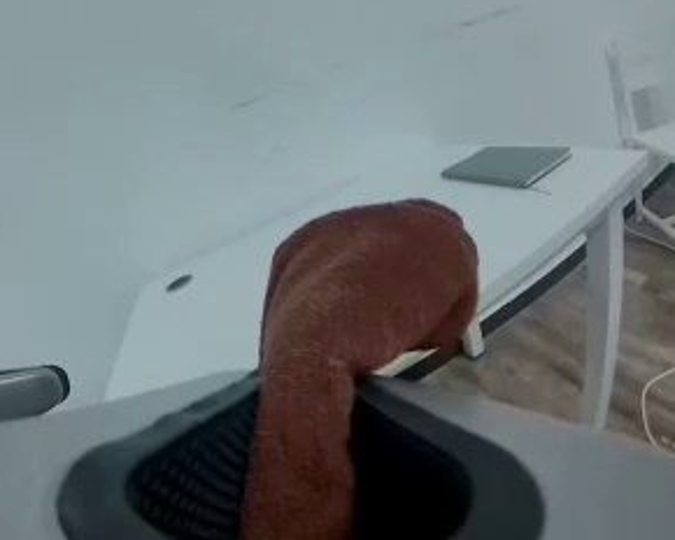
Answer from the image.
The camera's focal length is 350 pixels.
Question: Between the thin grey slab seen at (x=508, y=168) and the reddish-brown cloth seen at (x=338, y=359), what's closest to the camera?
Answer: The reddish-brown cloth.

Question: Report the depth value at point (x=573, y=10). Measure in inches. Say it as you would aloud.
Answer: Forty-two inches.

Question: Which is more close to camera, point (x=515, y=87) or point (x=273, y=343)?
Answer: Point (x=273, y=343).

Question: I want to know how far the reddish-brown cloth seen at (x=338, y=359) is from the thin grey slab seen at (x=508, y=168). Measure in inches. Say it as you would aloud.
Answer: Twenty-six inches.

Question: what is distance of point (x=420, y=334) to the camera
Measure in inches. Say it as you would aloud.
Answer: Five inches.

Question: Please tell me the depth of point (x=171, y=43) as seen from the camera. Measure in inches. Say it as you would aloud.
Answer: Twenty-seven inches.

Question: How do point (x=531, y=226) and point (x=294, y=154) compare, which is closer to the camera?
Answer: Point (x=531, y=226).

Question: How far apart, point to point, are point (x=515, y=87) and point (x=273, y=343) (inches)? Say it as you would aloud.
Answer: Fifty-two inches.

